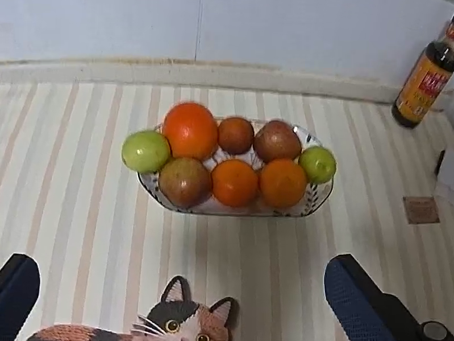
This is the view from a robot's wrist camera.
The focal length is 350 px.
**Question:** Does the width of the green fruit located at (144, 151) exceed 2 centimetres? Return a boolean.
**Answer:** True

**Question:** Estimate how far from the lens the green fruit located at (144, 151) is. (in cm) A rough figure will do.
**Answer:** 43 centimetres

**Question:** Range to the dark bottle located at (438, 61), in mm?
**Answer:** 440 millimetres

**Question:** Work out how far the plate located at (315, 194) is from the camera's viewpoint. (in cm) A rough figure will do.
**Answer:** 46 centimetres

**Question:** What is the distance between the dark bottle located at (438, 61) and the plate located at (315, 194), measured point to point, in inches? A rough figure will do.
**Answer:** 12 inches

